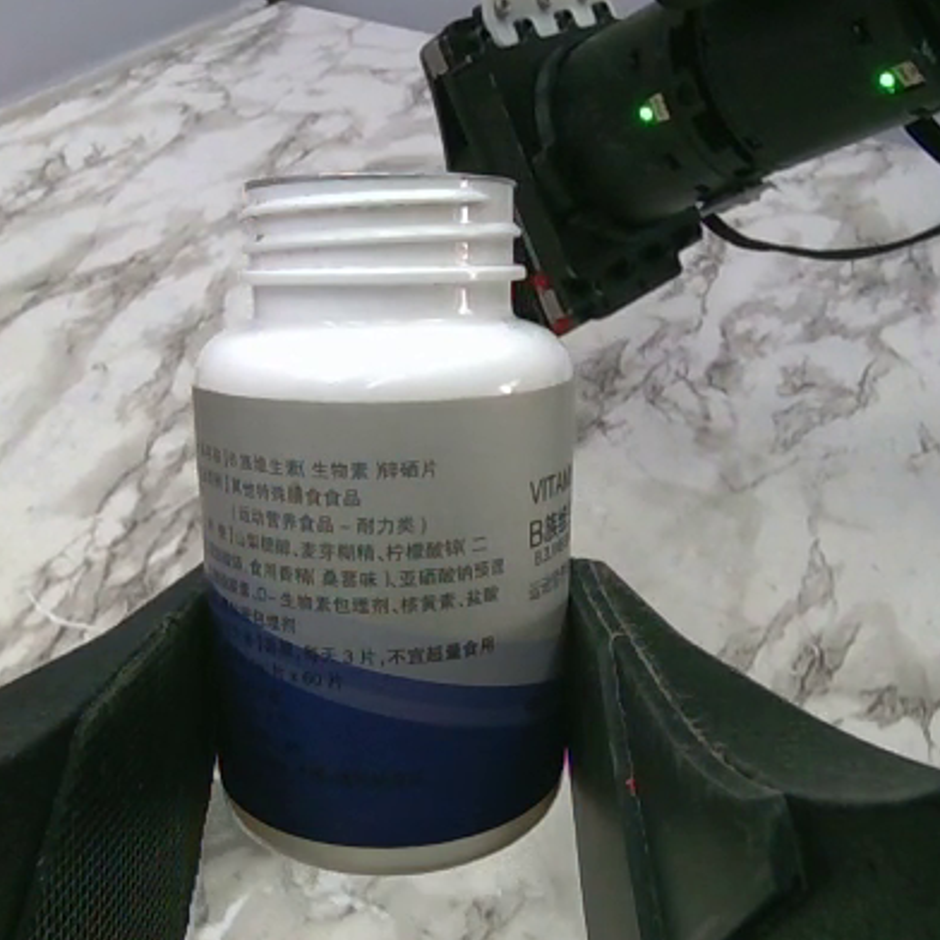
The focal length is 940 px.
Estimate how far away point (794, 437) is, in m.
0.420
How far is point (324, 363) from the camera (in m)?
0.103
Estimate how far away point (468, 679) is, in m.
0.111
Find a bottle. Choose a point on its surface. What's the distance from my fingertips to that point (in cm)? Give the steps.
Where the fingertips would meet: at (397, 583), depth ~ 14.9 cm
Bottle: at (382, 423), depth ~ 10.2 cm
Ahead = object depth - fingertip depth = 10.2 - 14.9 = -4.7 cm
Right of the fingertips ~ 0.1 cm
Down from the fingertips ~ -2.3 cm
Distance = sqrt(ahead**2 + right**2 + down**2) = sqrt((-4.7)**2 + 0.1**2 + (-2.3)**2) = 5.2 cm
